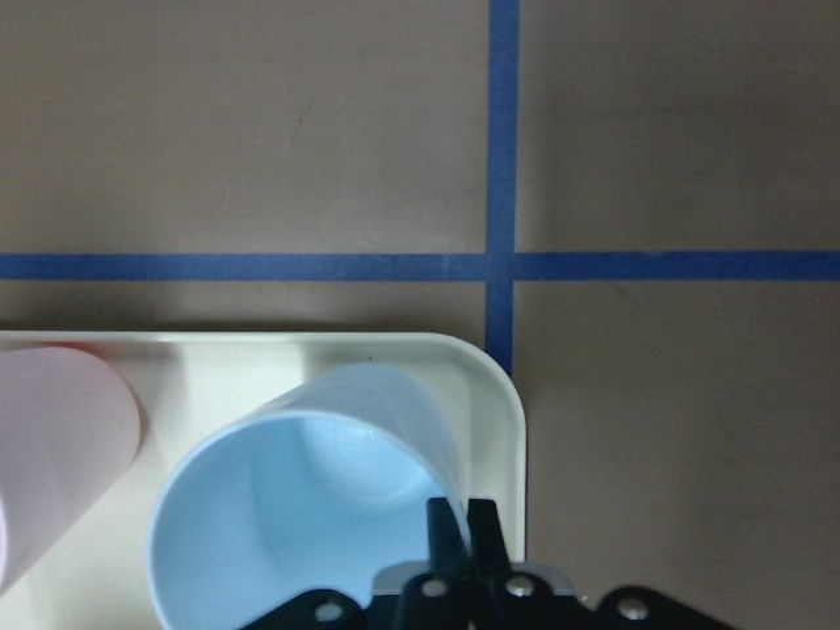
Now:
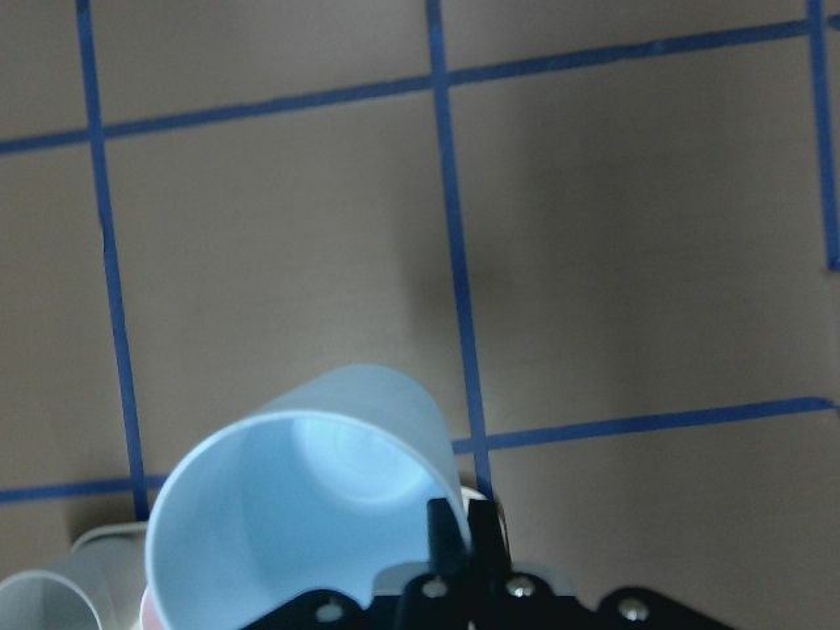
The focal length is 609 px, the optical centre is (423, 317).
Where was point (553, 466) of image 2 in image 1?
[629, 329]
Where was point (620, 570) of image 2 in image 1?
[718, 531]
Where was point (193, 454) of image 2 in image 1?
moved
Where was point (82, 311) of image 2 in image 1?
out of view
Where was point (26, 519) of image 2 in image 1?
out of view
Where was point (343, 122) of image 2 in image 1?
out of view
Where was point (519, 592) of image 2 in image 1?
on the gripper
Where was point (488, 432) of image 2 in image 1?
[517, 250]
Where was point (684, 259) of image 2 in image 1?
out of view
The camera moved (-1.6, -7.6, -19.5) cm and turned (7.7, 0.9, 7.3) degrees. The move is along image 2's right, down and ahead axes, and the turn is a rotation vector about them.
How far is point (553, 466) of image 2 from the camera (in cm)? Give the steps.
In image 1: (629, 329)
Lens distortion: small
Without the rotation = (629, 329) rotated by (-7.7, -0.9, -7.3) degrees = (625, 385)
Parallax in y = 385 - 466 = -81 px
Pixels from centre = 385 - 317 = 68 px
Depth = (focal length × move down - pixels from centre × move ahead) / parallax = (609 × (-7.6) - 68 × (-19.5)) / (-81) = (-4628.4 - (-1326)) / (-81) = -3302.4 / (-81) = 40.8 cm
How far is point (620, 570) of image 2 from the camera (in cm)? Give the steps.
In image 1: (718, 531)
Lens distortion: small
Without the rotation = (718, 531) rotated by (-7.7, -0.9, -7.3) degrees = (753, 584)
Parallax in x = 753 - 620 = 133 px
Pixels from centre = 753 - 423 = 330 px
Depth = (focal length × move right - pixels from centre × move ahead) / parallax = (609 × (-1.6) - 330 × (-19.5)) / 133 = (-974.4 - (-6435)) / 133 = 5460.6 / 133 = 41.1 cm
